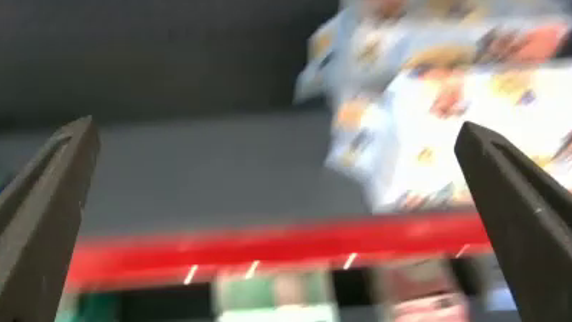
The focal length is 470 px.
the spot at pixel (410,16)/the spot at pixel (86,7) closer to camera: The spot at pixel (410,16)
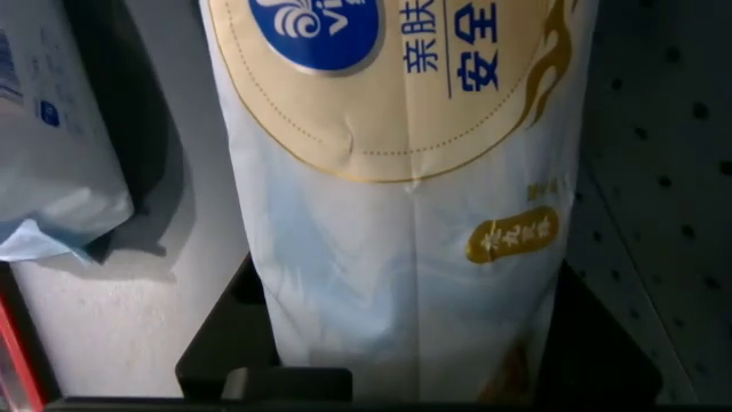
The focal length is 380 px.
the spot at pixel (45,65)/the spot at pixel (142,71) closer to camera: The spot at pixel (45,65)
